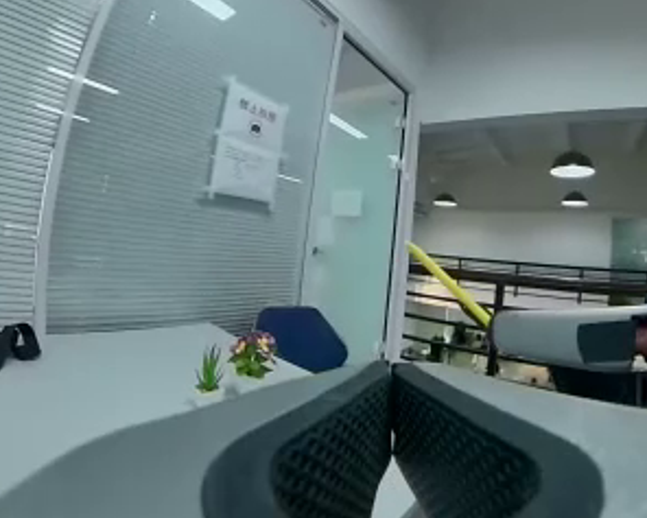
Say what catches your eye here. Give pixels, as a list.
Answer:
- knife (462, 298)

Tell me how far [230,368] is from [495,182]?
489.6cm

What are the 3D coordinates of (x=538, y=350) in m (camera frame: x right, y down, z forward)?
(0.111, 0.053, 0.152)

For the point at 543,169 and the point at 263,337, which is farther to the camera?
the point at 543,169

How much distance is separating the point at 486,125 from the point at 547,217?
2961mm

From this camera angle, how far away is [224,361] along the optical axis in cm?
92.0

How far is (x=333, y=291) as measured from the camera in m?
1.889

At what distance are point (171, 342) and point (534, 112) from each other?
2333 millimetres

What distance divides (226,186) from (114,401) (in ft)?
2.810

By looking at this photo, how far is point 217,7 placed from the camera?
107.1cm

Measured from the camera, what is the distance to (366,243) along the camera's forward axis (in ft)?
6.848

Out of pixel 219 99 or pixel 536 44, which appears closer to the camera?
pixel 219 99

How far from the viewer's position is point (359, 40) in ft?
5.498

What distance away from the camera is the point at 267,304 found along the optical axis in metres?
1.501

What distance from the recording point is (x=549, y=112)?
5.527 ft

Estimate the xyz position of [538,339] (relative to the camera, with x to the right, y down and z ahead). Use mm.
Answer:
(111, 47, 152)

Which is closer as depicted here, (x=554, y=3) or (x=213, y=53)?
(x=213, y=53)

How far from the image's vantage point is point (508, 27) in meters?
1.815
